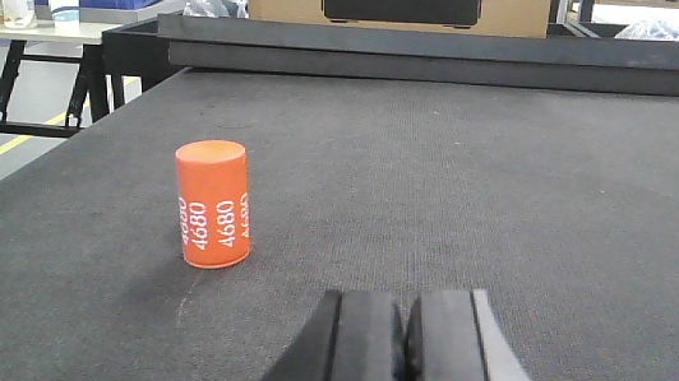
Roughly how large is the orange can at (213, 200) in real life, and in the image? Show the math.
Actual span: about 8.6 cm
Opposite edges: (209, 140), (219, 267)
Span in the image = sqrt((219 - 209)^2 + (267 - 140)^2) = 127 px
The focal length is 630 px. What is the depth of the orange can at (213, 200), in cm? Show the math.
Depth = focal length * actual span / span in the image = 630 * 8.6 / 127 = 42.7 cm
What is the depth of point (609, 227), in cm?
52.8
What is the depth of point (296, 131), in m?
0.713
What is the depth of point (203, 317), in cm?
37.7
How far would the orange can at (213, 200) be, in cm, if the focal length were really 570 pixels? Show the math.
Depth = focal length * actual span / span in the image = 570 * 8.6 / 127 = 38.6 cm
